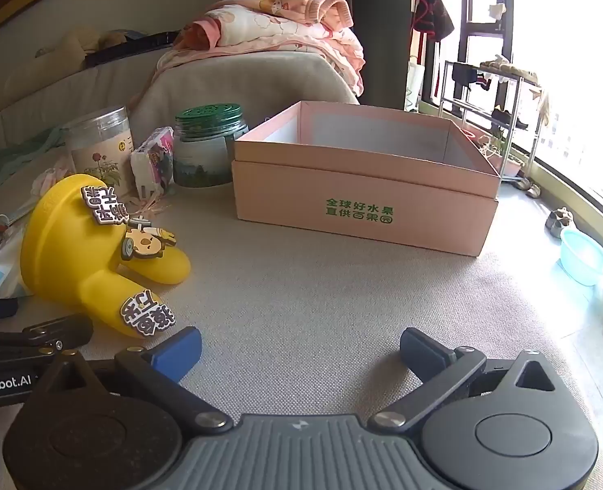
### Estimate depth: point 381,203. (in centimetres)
20.6 cm

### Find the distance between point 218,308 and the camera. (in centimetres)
17.0 cm

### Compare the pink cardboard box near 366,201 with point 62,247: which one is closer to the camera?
point 62,247

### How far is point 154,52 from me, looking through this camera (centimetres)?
78.7 cm

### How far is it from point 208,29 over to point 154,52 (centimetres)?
68.9 cm

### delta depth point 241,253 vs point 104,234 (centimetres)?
6.8 cm

